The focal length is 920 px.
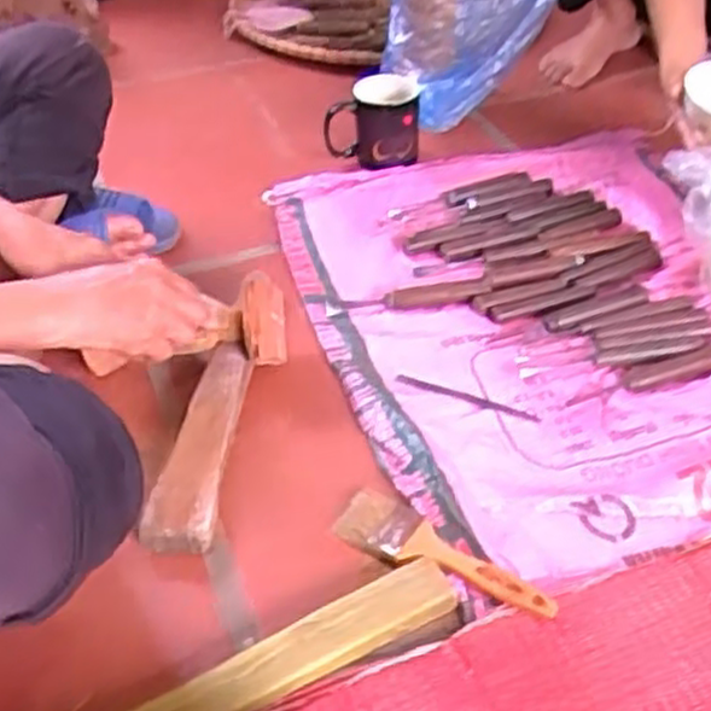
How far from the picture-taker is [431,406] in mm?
810

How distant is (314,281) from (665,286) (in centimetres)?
35.1

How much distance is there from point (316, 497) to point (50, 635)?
0.709ft

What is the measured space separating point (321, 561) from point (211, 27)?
0.941 metres

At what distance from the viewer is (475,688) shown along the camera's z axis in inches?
24.07

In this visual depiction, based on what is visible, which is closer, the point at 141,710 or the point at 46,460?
the point at 46,460

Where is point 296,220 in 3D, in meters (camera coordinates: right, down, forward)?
(-0.065, -0.149, 1.014)

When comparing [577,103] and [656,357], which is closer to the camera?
[656,357]

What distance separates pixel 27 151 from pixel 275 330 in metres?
0.276

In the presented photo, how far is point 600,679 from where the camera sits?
61.2 cm

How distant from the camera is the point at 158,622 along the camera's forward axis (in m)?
0.663

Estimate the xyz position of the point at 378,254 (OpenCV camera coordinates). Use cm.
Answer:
(2.4, -10.7, 97.2)

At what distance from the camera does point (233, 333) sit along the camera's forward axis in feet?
2.699

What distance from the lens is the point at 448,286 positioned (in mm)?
919

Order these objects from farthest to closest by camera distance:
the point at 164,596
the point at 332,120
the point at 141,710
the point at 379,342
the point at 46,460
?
the point at 332,120, the point at 379,342, the point at 164,596, the point at 141,710, the point at 46,460

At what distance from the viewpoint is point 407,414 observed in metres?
0.802

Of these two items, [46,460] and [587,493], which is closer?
[46,460]

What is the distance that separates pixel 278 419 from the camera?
0.825 metres

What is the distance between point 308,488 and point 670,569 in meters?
0.283

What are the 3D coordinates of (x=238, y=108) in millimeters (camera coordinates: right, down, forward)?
(-161, -340, 1266)

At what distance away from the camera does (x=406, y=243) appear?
0.981m

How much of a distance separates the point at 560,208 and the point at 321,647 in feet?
1.893

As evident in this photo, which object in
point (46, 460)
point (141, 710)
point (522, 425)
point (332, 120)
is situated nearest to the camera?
point (46, 460)
